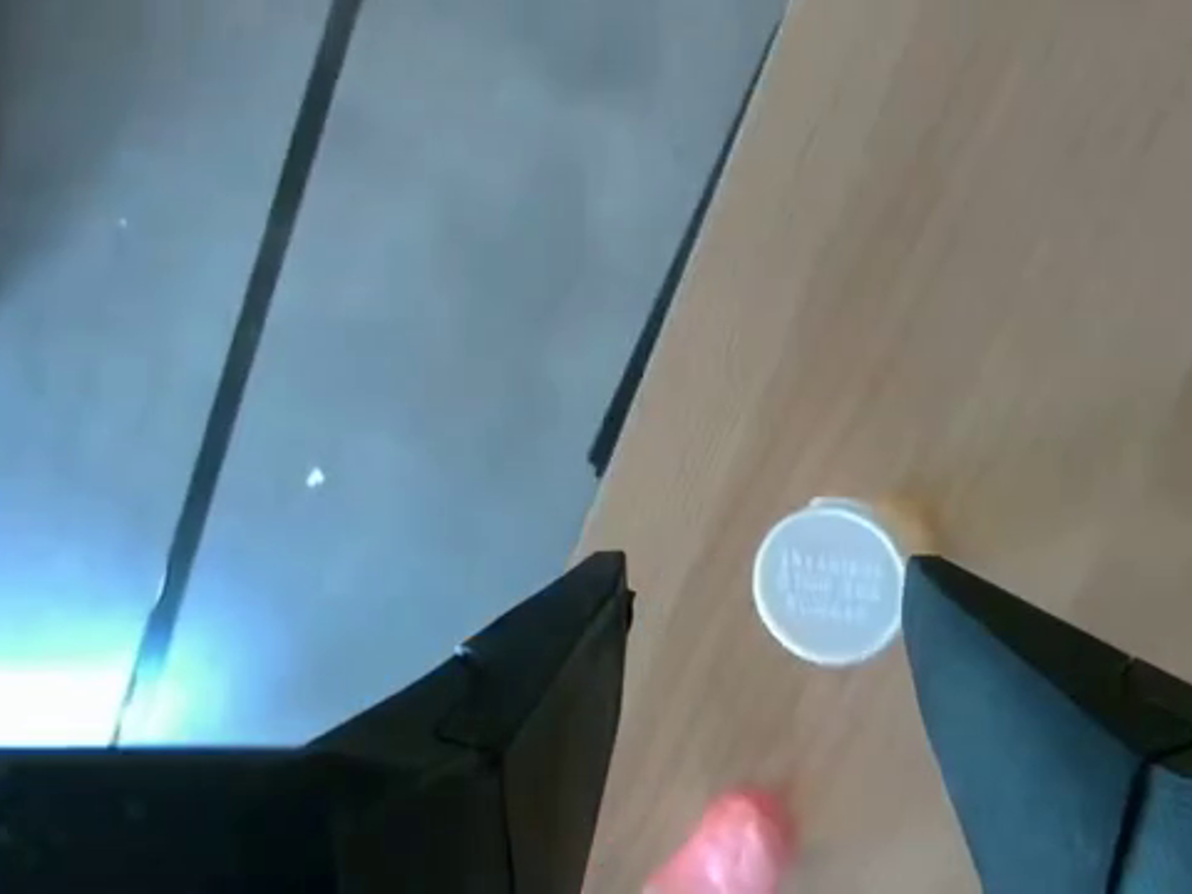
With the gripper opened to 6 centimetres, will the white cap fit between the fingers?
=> yes
